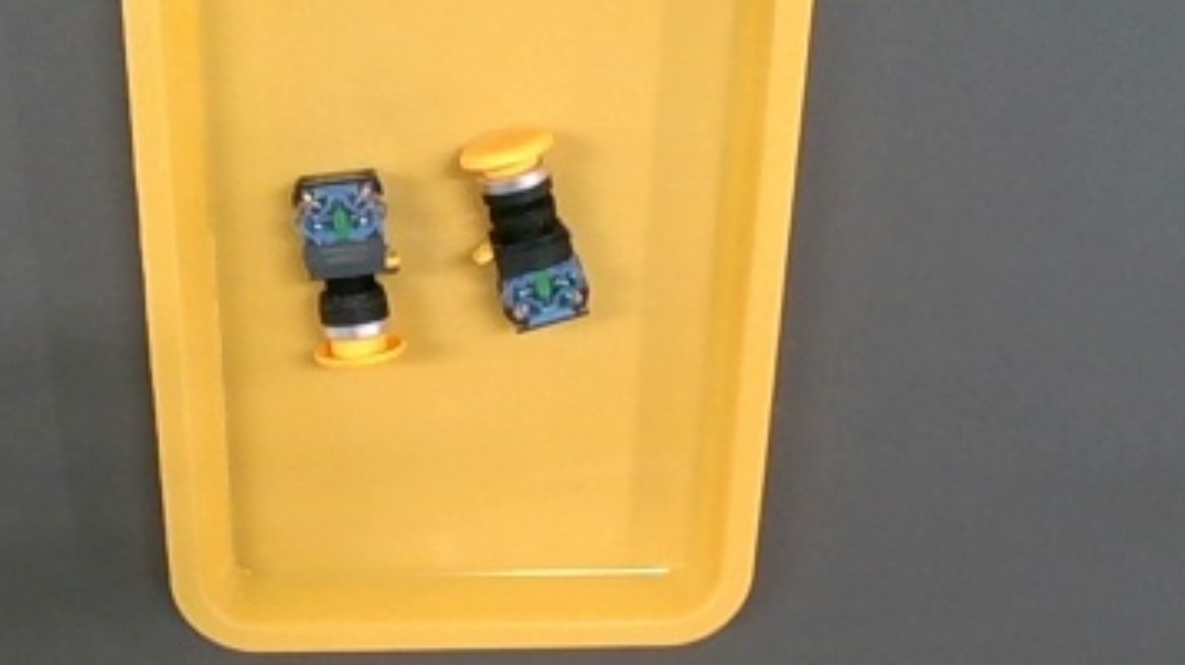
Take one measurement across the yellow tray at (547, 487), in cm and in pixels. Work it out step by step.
True size ~ 26.2 cm
Opposite edges: (147, 258), (782, 258)
Apparent size = 782 - 147 = 635 px
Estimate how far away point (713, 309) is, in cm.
56.7
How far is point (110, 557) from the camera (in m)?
0.603
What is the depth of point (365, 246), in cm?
52.2
